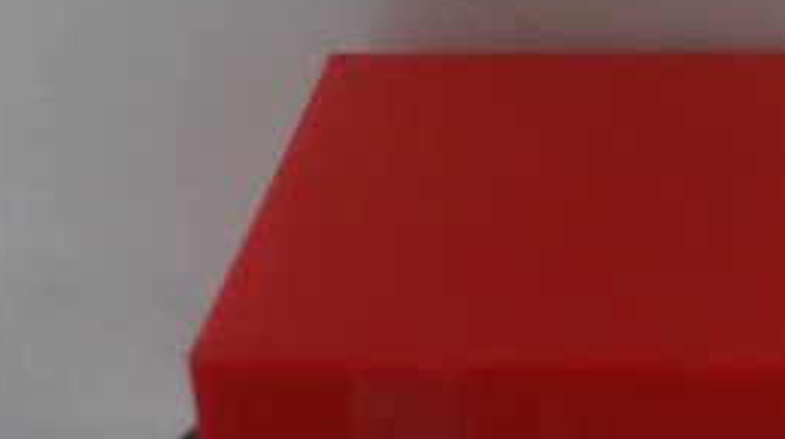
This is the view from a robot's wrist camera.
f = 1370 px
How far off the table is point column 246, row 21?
About 0.0 inches.

